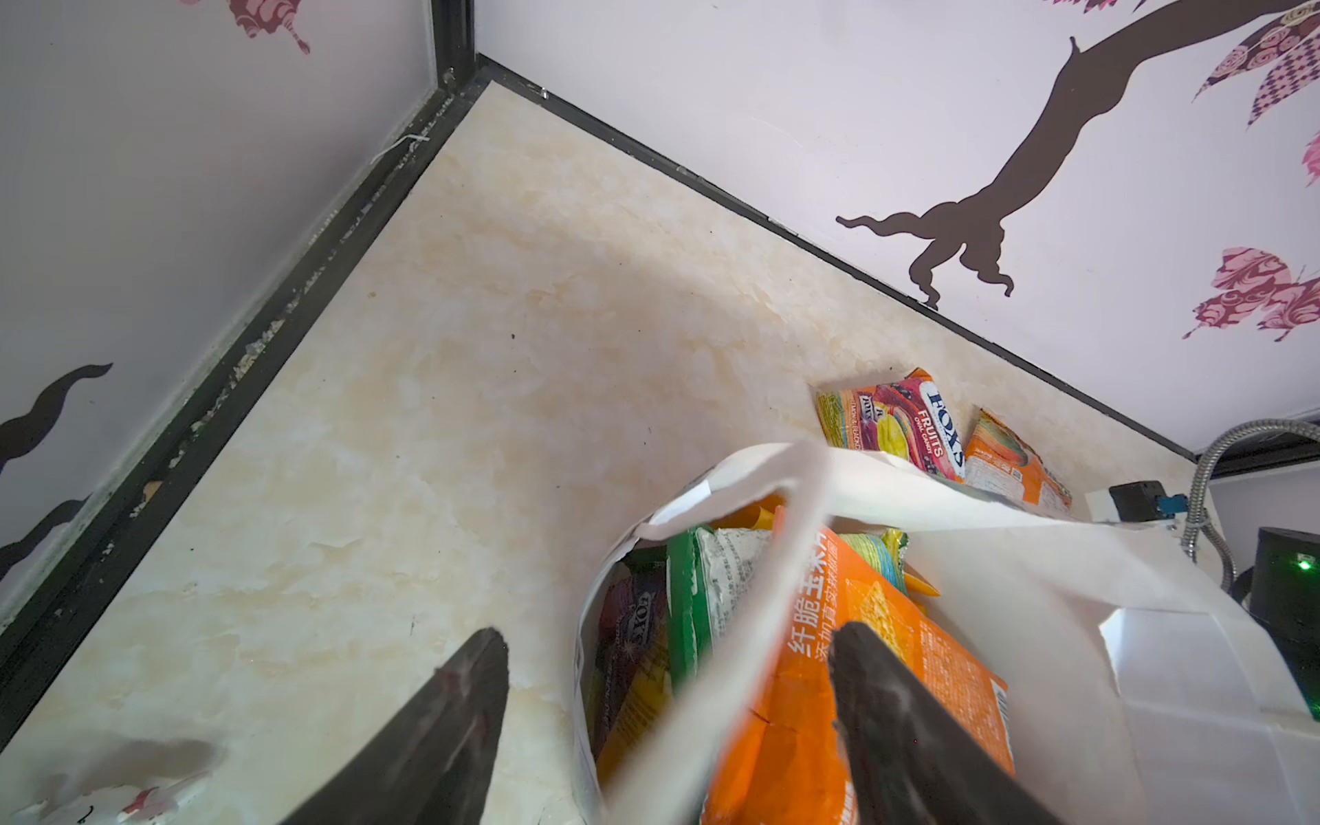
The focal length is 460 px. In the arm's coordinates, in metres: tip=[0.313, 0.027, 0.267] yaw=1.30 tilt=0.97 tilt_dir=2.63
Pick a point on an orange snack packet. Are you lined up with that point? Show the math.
Orange snack packet: pixel (781, 777)
Where the gripper would land if lowered straight down: (540, 645)
Offset right in the image ≈ 0.057 m
Offset up in the image ≈ -0.033 m
Image right, in the arm's axes = (cos(yaw), sin(yaw)) = (cos(1.30), sin(1.30)) = (0.267, 0.964)
Image up, in the arm's axes = (-sin(yaw), cos(yaw)) = (-0.964, 0.267)
Move = offset right · image right + offset up · image up = 0.057 · (0.267, 0.964) + (-0.033) · (-0.964, 0.267) = (0.047, 0.046) m
New position = tip + move = (0.313, 0.027) + (0.047, 0.046) = (0.360, 0.073) m
Distance to move = √(0.047² + 0.046²) = 0.066 m
Lined up (within 0.02 m)? 0.066 ≥ 0.02, so no
